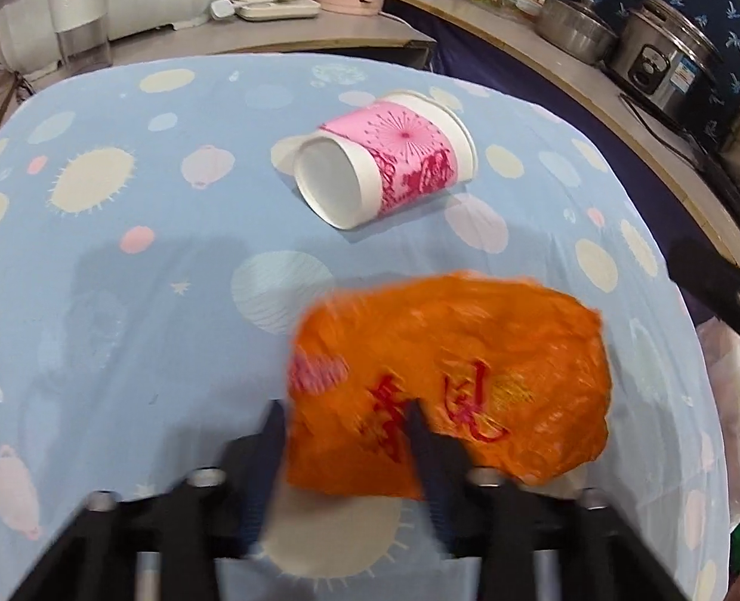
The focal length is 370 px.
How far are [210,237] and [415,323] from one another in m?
0.116

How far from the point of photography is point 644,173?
391 millimetres

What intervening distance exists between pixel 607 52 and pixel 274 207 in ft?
2.814

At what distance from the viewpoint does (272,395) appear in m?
0.139

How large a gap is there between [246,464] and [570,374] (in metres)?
0.122

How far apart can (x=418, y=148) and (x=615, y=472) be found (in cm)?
20.7

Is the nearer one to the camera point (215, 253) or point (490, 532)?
point (490, 532)

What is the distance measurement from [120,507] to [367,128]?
18.6 cm

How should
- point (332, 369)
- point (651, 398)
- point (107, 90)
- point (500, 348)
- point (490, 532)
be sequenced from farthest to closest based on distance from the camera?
1. point (107, 90)
2. point (651, 398)
3. point (500, 348)
4. point (332, 369)
5. point (490, 532)

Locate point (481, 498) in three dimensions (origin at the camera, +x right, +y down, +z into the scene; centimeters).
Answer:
(2.5, 4.3, 7.0)

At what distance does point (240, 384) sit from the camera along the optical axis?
0.139 m

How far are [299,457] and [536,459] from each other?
0.091 m

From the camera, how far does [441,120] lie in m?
0.186

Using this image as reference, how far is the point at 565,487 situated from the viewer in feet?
0.478

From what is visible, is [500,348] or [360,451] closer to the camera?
[360,451]

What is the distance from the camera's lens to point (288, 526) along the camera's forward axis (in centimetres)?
11.5

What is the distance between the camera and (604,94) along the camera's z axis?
0.456 metres

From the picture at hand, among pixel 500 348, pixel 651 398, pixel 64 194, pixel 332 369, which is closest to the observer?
pixel 332 369

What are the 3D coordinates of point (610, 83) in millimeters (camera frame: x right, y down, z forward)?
(515, -456, 548)

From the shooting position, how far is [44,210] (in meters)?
0.156

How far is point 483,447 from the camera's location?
0.123 metres

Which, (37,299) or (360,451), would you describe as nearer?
(360,451)

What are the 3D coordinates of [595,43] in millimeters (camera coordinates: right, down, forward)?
(497, -553, 530)
